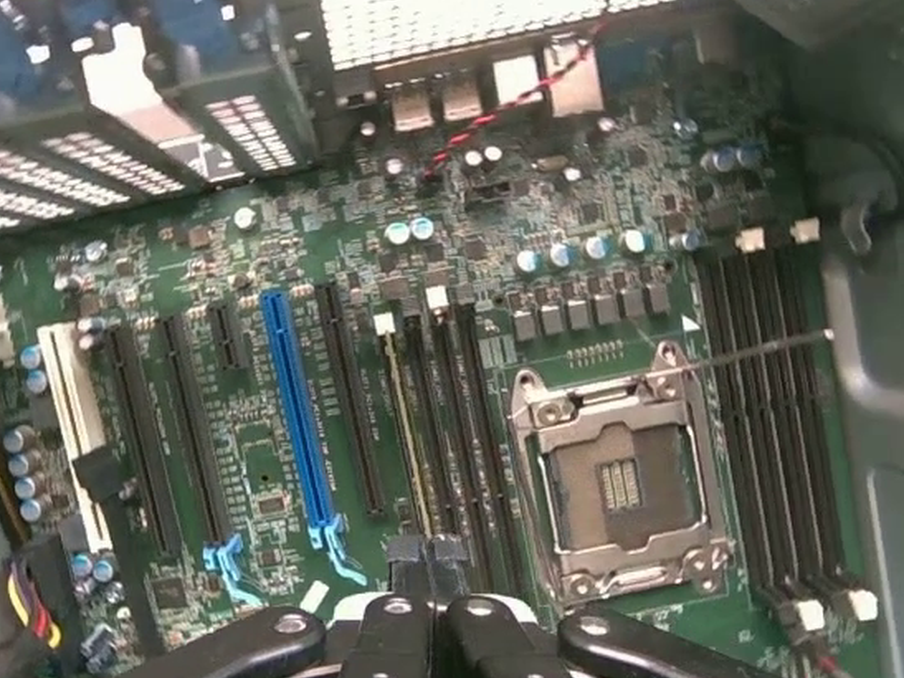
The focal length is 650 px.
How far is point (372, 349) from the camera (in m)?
0.250
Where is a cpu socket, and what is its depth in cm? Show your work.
Location: (618, 482)
Edge pixels: (600, 383), (638, 589)
Size in the image = sqrt((638 - 600)^2 + (589 - 383)^2) = 209 px
Real size ≈ 8.3 cm
Depth = focal length * real size / size in the image = 650 * 8.3 / 209 = 25.8 cm
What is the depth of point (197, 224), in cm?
24.7
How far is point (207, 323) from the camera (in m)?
0.249
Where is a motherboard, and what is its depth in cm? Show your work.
Location: (547, 349)
Edge pixels: (16, 481), (828, 356)
Size in the image = sqrt((828 - 16)^2 + (481 - 356)^2) = 822 px
Real size ≈ 31.6 cm
Depth = focal length * real size / size in the image = 650 * 31.6 / 822 = 25.0 cm
